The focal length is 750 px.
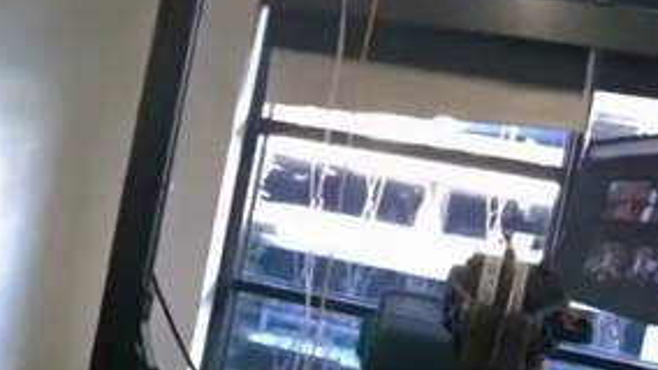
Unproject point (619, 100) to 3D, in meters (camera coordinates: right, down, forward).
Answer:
(1.353, -0.386, 3.534)

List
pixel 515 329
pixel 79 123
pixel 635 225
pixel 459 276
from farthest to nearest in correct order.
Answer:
1. pixel 79 123
2. pixel 635 225
3. pixel 459 276
4. pixel 515 329

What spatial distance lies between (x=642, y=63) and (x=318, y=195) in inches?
64.07

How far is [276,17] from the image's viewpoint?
3.76 metres

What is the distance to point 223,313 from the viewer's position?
12.142 ft

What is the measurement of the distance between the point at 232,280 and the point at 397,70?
130.0cm

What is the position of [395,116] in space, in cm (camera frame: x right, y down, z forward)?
(31.7, -31.8, 365.5)

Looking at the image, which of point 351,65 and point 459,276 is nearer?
point 459,276

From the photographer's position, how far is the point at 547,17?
358.2 centimetres

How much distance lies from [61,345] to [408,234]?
72.61 inches

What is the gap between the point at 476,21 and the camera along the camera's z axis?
363.6 centimetres

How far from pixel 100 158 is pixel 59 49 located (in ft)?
1.88

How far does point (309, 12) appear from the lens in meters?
3.74

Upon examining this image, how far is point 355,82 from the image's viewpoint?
3694mm

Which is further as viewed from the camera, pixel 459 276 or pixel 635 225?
pixel 635 225

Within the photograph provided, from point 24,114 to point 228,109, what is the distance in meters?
0.91

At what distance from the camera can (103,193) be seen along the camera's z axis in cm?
385.2

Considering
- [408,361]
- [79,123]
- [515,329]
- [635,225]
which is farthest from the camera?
[79,123]

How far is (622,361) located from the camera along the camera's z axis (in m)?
3.26

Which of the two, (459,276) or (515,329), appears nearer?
(515,329)

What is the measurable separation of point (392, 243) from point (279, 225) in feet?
1.85

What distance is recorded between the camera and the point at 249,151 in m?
3.74

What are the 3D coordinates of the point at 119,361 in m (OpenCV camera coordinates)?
(-0.208, 0.176, 0.728)
